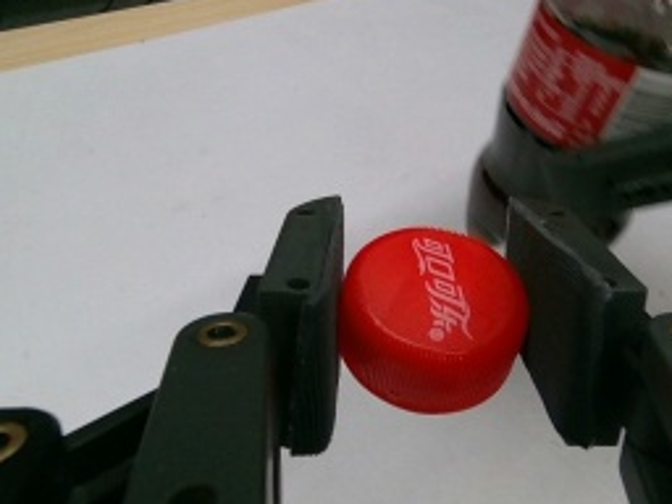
(1) Q: distance between the red bottle cap @ (x=431, y=316) and pixel (x=465, y=489)?
Solution: Roughly 16.3 cm in a straight line.
(2) Looking at this photo, what's the depth of the red bottle cap @ (x=431, y=316)?
Solution: Estimated at 9.0 cm.
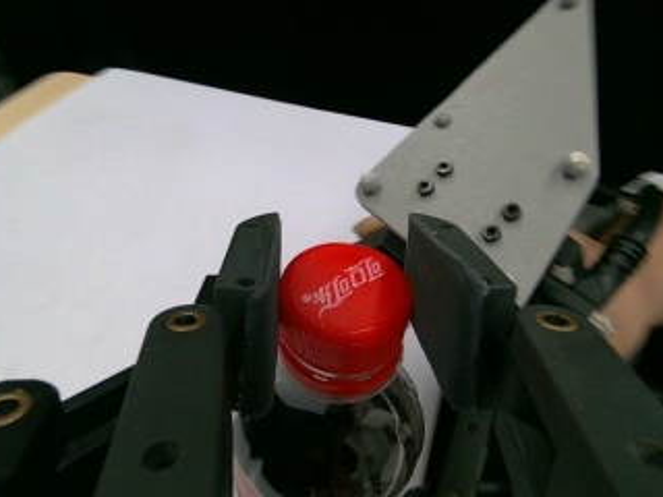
(3) Q: distance between pixel (x=583, y=185) and the red screw cap @ (x=344, y=305)?
Solution: Roughly 6.7 cm in a straight line.
(4) Looking at this photo, what's the depth of the red screw cap @ (x=344, y=305)?
Solution: Estimated at 9.3 cm.
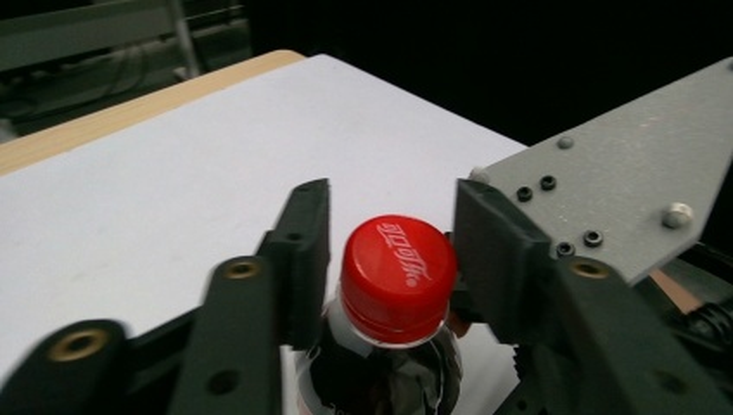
(5) Q: distance between the red cap @ (x=398, y=275) and pixel (x=57, y=28)?
Solution: Roughly 175.3 cm in a straight line.
(6) Looking at this photo, what's the depth of the red cap @ (x=398, y=275)?
Solution: Estimated at 9.0 cm.
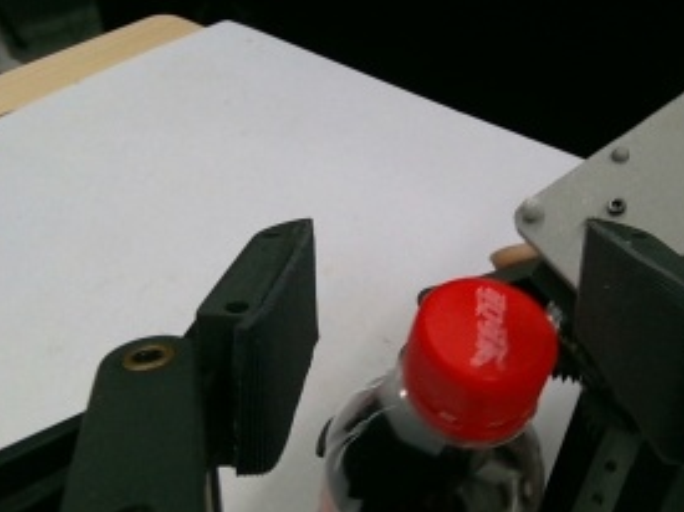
(7) Q: distance between pixel (x=416, y=197) and pixel (x=23, y=83)?
Solution: Roughly 39.1 cm in a straight line.
(8) Looking at this photo, what's the depth of pixel (x=657, y=309)?
Solution: Estimated at 7.6 cm.
